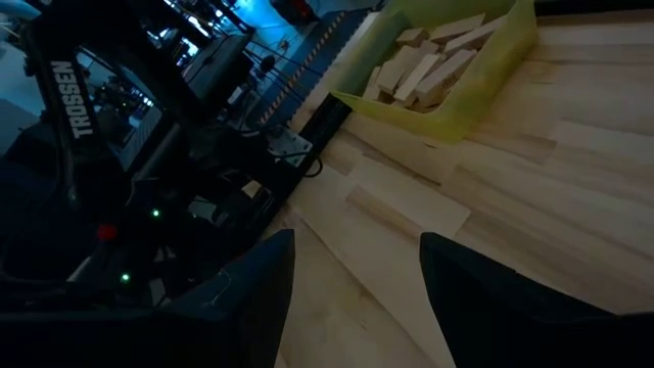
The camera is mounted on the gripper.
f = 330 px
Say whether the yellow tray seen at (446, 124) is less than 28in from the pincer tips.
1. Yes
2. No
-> 1.
